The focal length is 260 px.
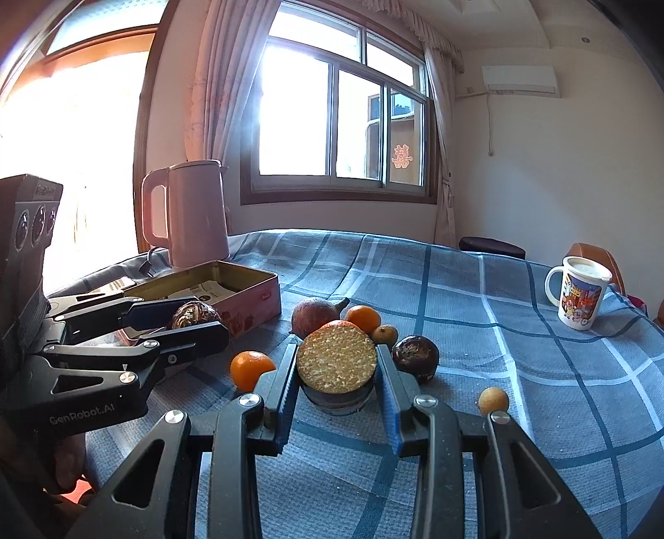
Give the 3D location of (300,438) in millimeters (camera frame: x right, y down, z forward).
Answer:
(-23, 103, 148)

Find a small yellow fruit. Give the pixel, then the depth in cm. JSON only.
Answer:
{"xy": [493, 400], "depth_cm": 15.0}

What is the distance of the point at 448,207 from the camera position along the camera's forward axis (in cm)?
219.9

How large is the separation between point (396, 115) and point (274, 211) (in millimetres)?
1435

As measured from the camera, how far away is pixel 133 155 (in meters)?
0.76

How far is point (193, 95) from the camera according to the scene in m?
0.77

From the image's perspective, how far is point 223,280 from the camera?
38.9 centimetres

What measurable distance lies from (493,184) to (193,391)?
266.0 centimetres

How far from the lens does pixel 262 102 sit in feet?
3.57

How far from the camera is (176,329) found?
114 mm

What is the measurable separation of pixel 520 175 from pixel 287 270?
241.1 centimetres

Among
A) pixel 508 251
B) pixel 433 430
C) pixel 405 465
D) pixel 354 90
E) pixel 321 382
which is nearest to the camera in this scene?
pixel 433 430

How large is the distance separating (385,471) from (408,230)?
2.15 meters

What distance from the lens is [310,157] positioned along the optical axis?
57.26 inches

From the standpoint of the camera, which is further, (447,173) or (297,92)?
(447,173)

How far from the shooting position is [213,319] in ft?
0.46

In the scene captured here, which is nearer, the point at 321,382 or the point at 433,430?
the point at 433,430

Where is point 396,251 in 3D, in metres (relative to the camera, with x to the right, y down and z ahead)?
(0.115, -0.063, 0.463)
